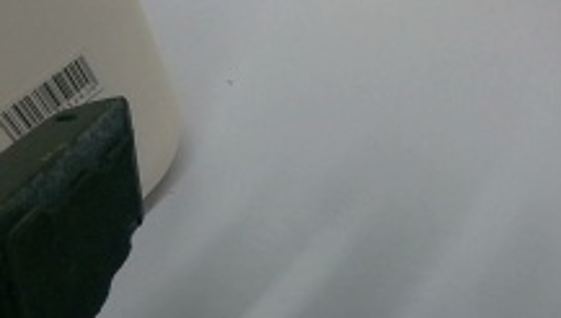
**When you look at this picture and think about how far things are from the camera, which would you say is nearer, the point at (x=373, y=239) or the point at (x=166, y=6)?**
point at (x=373, y=239)

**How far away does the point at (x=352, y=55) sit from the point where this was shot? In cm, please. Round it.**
22

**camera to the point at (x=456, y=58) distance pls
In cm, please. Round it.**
20

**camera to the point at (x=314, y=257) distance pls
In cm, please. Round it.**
16

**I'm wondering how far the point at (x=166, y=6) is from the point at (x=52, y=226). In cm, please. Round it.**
21

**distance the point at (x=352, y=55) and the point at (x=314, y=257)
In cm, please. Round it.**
9

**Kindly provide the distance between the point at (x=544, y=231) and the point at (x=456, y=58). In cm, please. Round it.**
8

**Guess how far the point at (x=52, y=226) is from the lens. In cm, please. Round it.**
7

